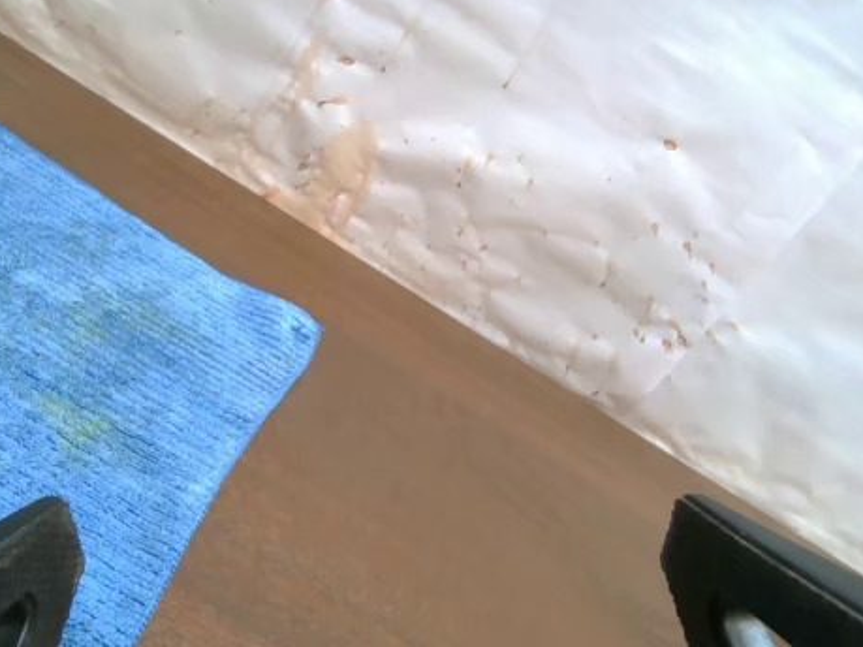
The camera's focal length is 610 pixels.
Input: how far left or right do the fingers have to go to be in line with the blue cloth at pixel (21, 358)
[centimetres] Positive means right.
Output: -18.5
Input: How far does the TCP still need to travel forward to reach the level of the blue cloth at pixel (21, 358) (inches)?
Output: 7.3
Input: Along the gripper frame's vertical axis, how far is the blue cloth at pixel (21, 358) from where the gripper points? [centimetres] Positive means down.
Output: 8.7
